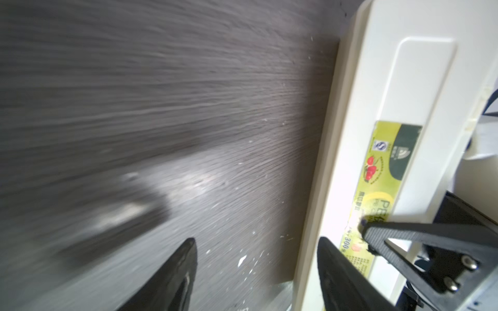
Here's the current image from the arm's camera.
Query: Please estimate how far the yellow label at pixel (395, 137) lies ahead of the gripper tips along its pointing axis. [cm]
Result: 5.6 cm forward.
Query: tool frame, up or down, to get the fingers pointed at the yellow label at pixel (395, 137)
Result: Up.
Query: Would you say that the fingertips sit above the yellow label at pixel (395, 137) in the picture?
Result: No.
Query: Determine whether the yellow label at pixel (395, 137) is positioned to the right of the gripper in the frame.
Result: Yes.
